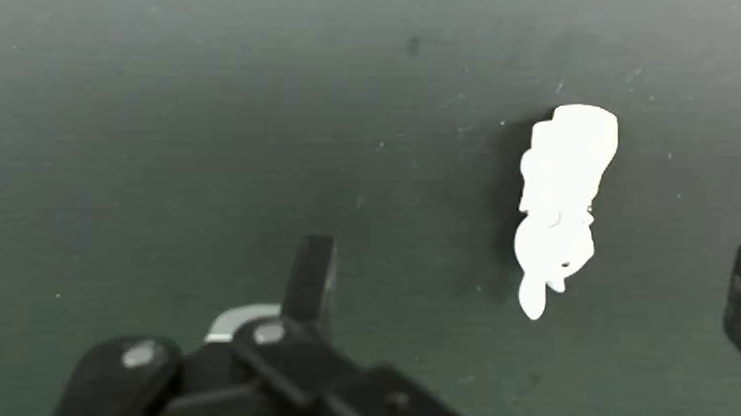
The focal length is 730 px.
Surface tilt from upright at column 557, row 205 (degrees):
76
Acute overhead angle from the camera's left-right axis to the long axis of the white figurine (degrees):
83
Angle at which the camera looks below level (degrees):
63
